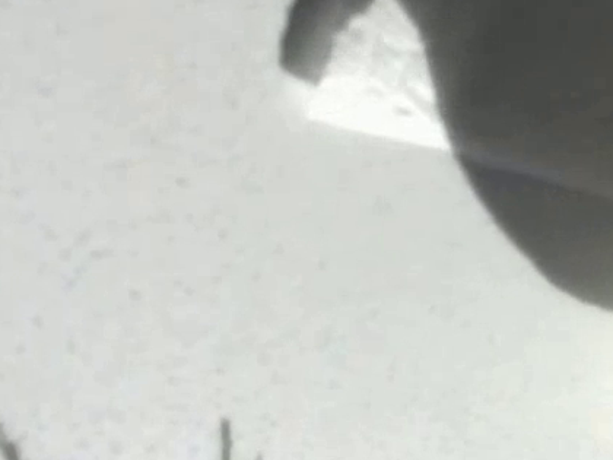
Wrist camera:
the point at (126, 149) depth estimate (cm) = 13.1
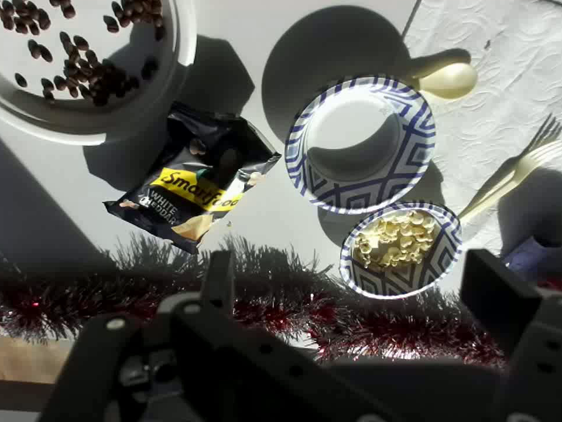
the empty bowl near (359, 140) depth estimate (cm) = 46.0
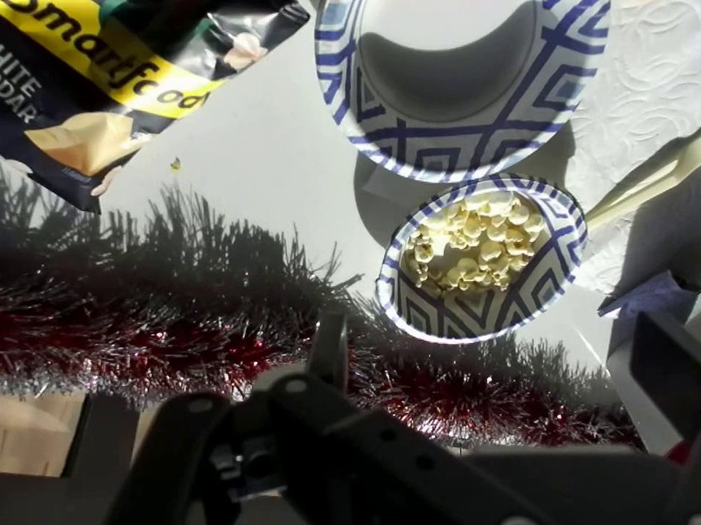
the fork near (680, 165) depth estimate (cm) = 35.3
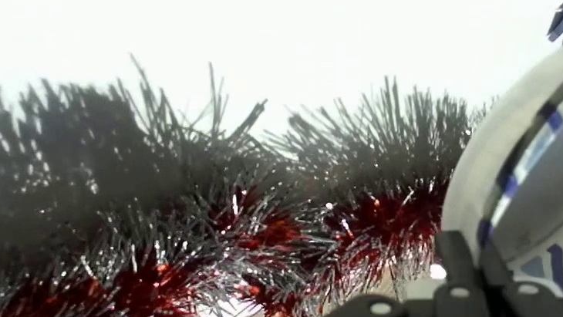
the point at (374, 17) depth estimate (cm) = 27.2
